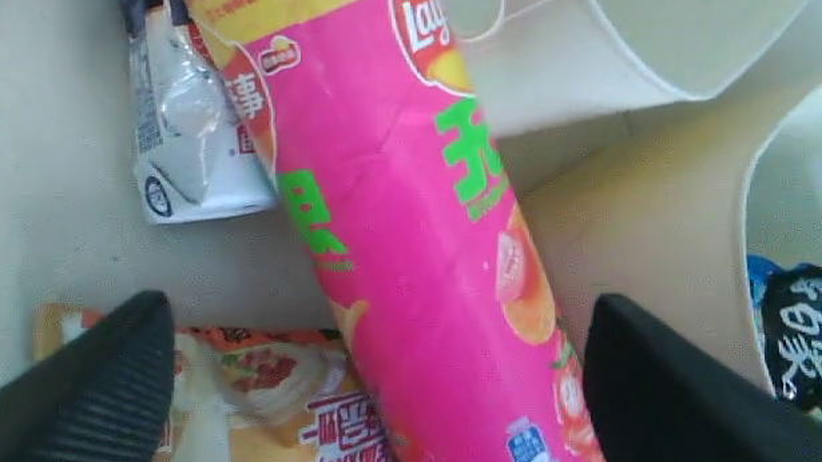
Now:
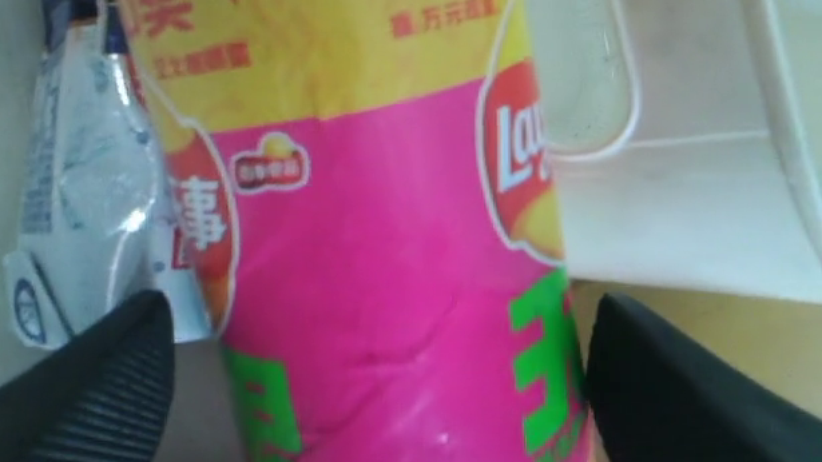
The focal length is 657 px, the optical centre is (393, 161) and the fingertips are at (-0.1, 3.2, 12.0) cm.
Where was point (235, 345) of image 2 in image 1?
[283, 168]
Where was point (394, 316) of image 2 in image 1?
[363, 128]
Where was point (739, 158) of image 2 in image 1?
[561, 10]
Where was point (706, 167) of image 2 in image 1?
[547, 21]
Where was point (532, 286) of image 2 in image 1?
[448, 108]
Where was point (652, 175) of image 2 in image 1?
[523, 37]
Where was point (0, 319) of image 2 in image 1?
[138, 212]
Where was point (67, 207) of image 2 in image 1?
[168, 125]
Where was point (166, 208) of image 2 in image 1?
[228, 115]
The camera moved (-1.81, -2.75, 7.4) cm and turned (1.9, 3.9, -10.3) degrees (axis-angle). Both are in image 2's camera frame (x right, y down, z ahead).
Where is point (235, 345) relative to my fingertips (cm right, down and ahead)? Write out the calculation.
In image 1: (283, 168)
Lens distortion: small
With the camera's turn undone = (283, 168) rotated by (-1.9, -3.9, 10.3) degrees = (235, 166)
Disparity in y = 166 - 345 = -179 px
Pixels from centre = 166 - 161 = 5 px
Depth = (focal length * move down - pixels from centre * move ahead) / disparity = (657 * (-2.75) - 5 * 7.4) / (-179) = (-1806.75 - 37) / (-179) = -1843.75 / (-179) = 10.3 cm
Right of the camera = (x - centre x) * depth / focal length = (235 - 393) * 10.3 / 657 = -2.5 cm
Down from the camera = (y - centre y) * depth / focal length = (345 - 161) * 10.3 / 657 = 2.9 cm
Offset = (right, down, depth) - fingertips = (-2.5, 2.9, 10.3) - (-0.1, 3.2, 12.0) = (-2.4, -0.3, -1.7) cm
Is that point where the fingertips would close? maybe
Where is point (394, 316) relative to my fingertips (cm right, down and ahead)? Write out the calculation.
In image 1: (363, 128)
Lens distortion: small
With the camera's turn undone = (363, 128) rotated by (-1.9, -3.9, 10.3) degrees = (323, 141)
Disparity in y = 141 - 316 = -175 px
Pixels from centre = 141 - 161 = -20 px
Depth = (focal length * move down - pixels from centre * move ahead) / disparity = (657 * (-2.75) - (-20) * 7.4) / (-175) = (-1806.75 - (-148)) / (-175) = -1658.75 / (-175) = 9.5 cm
Right of the camera = (x - centre x) * depth / focal length = (394 - 393) * 9.5 / 657 = 0.0 cm
Down from the camera = (y - centre y) * depth / focal length = (316 - 161) * 9.5 / 657 = 2.2 cm
Offset = (right, down, depth) - fingertips = (0.0, 2.2, 9.5) - (-0.1, 3.2, 12.0) = (0.1, -1.0, -2.5) cm
Is that point where the fingertips would close? maybe
